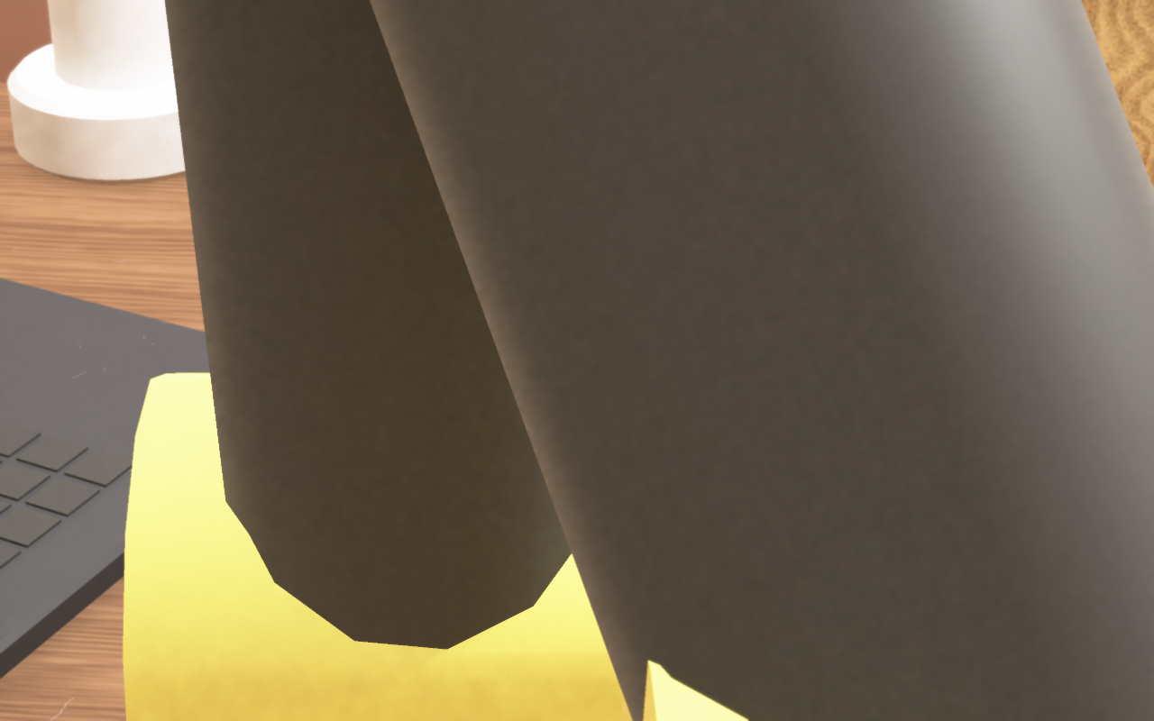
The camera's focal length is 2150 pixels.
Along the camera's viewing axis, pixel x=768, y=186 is 21.6 centimeters out.
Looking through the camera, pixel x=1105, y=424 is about 21.8 centimeters away.
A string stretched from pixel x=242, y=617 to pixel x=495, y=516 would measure 5.5 centimeters.
